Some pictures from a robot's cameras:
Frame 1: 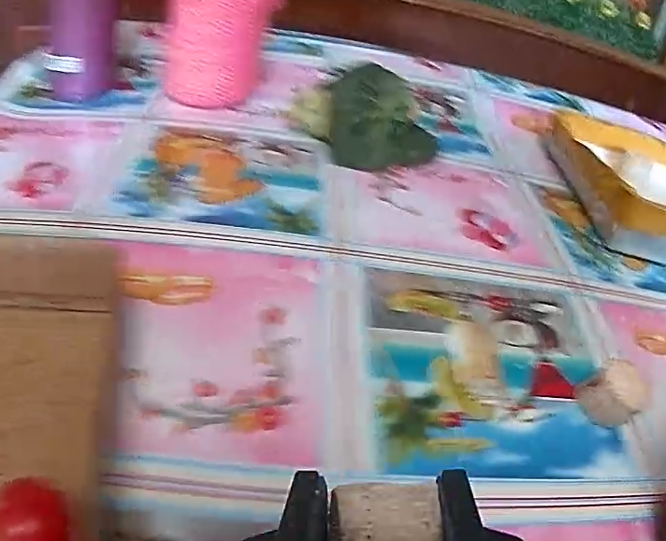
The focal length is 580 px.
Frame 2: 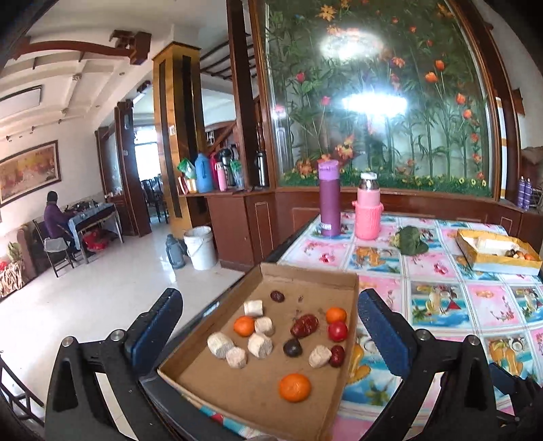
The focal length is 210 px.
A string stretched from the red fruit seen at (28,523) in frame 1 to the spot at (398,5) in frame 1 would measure 1260 mm.
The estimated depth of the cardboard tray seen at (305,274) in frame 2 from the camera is 400 mm.
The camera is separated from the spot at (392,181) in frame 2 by 1254 mm.
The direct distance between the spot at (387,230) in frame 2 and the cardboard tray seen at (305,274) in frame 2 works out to 365 mm.
